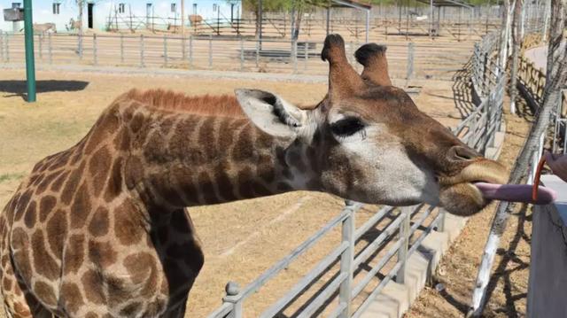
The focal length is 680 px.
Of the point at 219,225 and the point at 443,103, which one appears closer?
the point at 219,225

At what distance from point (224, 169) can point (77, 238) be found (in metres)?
0.76

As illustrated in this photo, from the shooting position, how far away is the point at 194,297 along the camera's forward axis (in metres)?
5.58

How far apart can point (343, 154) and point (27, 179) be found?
203 centimetres

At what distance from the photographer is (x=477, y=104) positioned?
52.5 ft

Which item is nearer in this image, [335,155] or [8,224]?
[335,155]

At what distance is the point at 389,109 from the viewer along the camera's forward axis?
252cm

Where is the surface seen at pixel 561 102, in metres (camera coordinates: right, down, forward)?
(4.49, -0.92, 10.99)

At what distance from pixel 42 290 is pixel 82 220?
0.45 metres

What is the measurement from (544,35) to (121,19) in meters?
29.5

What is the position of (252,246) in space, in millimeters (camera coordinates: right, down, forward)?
(-313, 873, 6770)

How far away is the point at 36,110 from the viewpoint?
15586mm

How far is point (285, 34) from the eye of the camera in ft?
147

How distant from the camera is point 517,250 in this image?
7.07m

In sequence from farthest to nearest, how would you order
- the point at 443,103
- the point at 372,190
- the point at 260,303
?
the point at 443,103 → the point at 260,303 → the point at 372,190

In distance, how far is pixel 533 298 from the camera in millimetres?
4508

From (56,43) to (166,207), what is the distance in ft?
113

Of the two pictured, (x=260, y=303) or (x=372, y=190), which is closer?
(x=372, y=190)

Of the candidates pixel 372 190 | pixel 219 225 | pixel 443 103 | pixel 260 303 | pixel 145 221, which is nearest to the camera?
pixel 372 190

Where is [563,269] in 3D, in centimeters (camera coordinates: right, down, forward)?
(156, 62, 378)

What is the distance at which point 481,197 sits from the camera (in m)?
2.31

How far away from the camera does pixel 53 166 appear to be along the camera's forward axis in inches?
140

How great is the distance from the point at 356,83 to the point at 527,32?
140ft
